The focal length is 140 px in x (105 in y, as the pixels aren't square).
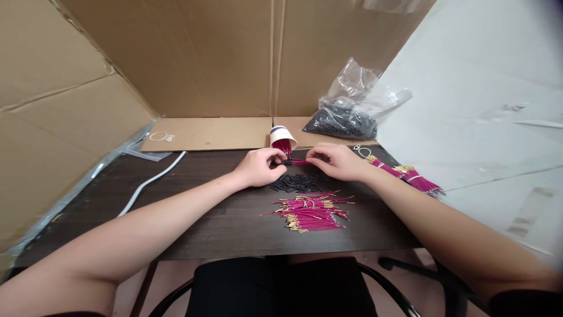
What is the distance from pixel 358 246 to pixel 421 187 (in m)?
0.226

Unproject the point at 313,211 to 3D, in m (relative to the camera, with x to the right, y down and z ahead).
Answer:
(0.074, 0.136, 0.277)

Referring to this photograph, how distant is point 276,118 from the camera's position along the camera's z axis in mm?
513

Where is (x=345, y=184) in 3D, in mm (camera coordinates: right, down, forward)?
(171, 80, 346)

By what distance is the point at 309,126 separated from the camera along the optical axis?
456 mm

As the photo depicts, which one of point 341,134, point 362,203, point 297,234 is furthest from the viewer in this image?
point 341,134

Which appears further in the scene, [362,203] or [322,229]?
[362,203]

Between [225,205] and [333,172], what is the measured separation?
9.60 inches

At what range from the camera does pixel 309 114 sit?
1.750ft

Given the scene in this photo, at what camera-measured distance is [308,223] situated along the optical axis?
265mm

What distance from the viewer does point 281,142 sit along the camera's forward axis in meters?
0.405

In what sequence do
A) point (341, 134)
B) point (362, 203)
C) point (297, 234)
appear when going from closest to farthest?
point (297, 234)
point (362, 203)
point (341, 134)

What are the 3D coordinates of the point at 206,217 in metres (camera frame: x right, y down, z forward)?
(-0.137, 0.150, 0.274)

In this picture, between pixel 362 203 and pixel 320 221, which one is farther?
pixel 362 203

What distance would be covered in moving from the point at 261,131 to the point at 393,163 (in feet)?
1.357

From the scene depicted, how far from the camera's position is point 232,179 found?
0.902 feet

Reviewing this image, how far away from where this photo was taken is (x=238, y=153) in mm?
393

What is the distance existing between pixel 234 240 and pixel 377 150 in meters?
0.497

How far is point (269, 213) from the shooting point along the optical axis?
279 mm

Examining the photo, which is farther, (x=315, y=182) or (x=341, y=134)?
(x=341, y=134)

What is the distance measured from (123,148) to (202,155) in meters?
0.227

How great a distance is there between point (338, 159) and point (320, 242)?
0.201m

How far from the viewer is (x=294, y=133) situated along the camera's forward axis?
0.468 metres
